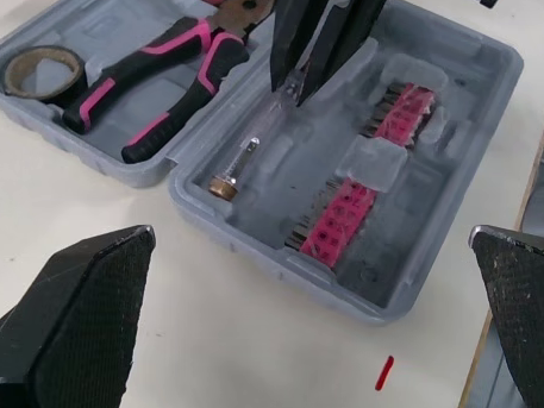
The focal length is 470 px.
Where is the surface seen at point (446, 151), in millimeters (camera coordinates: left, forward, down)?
(-90, 242, -27)

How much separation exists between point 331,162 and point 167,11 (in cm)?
14.2

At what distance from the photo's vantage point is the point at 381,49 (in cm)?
28.2

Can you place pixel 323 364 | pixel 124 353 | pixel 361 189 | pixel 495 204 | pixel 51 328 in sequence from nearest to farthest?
pixel 51 328 → pixel 124 353 → pixel 323 364 → pixel 361 189 → pixel 495 204

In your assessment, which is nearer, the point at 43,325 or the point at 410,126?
the point at 43,325

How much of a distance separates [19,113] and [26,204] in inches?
1.83

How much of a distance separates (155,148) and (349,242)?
0.103m

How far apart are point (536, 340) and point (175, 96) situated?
215 mm

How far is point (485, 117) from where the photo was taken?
0.256m

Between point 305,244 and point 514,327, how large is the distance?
0.397ft

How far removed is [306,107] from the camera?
253 millimetres

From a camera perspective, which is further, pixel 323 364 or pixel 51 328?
pixel 323 364

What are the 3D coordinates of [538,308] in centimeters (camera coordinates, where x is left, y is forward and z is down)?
(-4.5, 7.9, 1.8)

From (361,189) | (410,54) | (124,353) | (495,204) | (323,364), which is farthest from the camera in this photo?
(410,54)

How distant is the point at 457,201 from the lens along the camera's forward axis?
0.733 feet

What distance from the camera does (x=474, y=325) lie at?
212mm

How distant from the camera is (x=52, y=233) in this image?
8.34 inches

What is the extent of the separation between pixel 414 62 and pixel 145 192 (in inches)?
6.63

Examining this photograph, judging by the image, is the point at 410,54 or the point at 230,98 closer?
the point at 230,98

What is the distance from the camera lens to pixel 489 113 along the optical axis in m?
0.257

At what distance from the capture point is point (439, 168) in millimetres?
242

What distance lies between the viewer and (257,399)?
0.611ft

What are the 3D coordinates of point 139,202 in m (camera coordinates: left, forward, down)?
(0.063, 0.224, -0.001)
